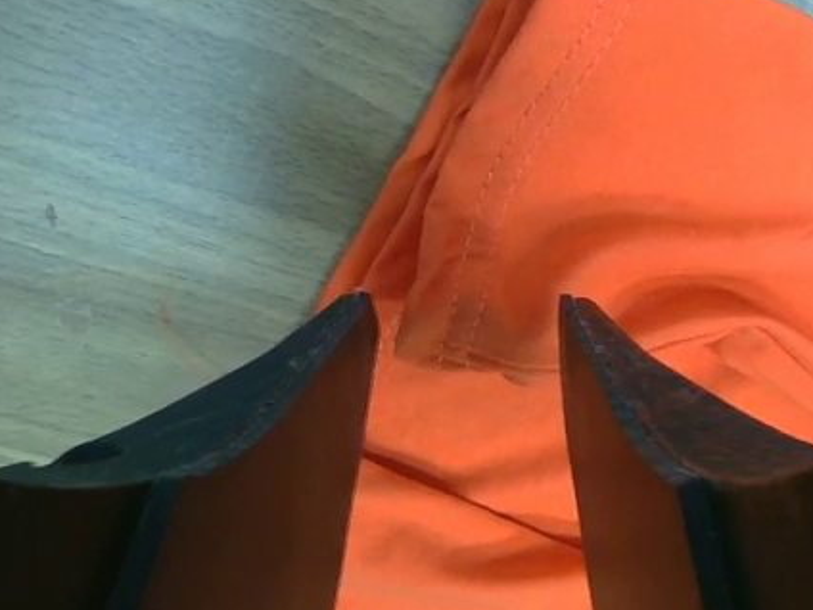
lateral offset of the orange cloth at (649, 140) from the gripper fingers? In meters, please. Maybe 0.041 m to the right.
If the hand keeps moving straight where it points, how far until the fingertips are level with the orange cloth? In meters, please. It's 0.042 m.
